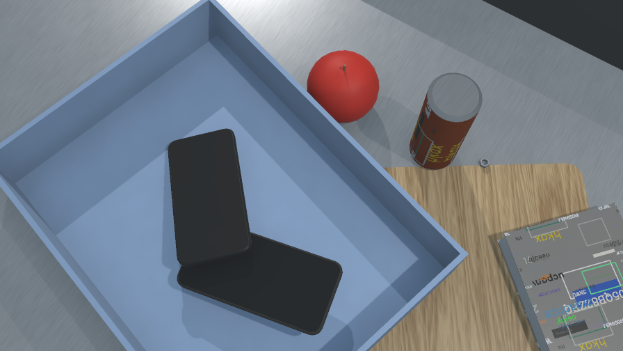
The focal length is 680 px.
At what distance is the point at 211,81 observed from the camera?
2.625ft

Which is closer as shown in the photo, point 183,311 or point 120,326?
point 120,326

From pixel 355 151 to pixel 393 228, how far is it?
10.0cm

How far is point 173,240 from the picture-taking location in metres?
0.731

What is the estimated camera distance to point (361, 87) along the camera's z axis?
28.55 inches

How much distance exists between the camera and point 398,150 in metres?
0.773

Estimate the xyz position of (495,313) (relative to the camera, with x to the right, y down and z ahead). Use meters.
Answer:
(0.192, 0.144, 0.707)

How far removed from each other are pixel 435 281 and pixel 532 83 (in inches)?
11.89

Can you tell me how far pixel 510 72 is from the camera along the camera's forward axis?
31.88 inches

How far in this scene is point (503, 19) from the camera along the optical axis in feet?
2.743

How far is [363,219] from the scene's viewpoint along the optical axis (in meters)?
0.740

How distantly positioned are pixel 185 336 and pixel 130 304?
0.068m

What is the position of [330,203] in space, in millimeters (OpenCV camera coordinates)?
(21, 30, 746)

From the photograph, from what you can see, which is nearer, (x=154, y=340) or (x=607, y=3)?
(x=154, y=340)

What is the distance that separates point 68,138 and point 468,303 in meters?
0.477

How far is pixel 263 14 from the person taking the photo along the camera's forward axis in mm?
838

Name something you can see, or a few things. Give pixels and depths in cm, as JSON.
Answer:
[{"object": "can", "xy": [445, 120], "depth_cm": 64.3}, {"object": "phone", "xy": [270, 283], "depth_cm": 67.8}]
